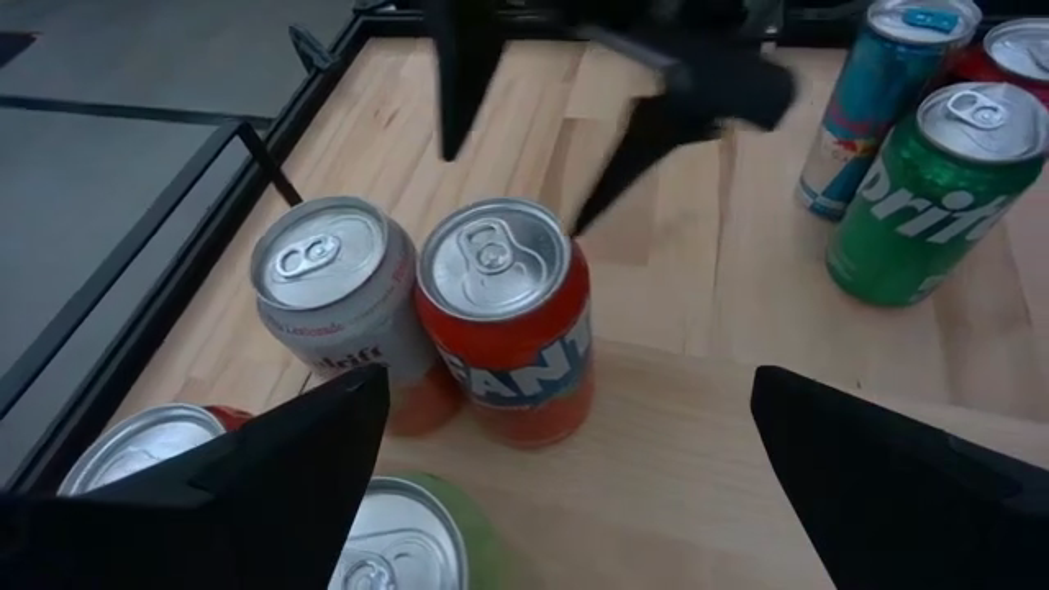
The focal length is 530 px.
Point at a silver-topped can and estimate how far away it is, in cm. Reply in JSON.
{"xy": [504, 276], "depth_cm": 18.1}
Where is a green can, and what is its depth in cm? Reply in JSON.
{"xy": [956, 169], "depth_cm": 24.4}
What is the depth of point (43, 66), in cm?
240.1
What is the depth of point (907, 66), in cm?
27.7
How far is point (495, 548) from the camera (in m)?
0.245
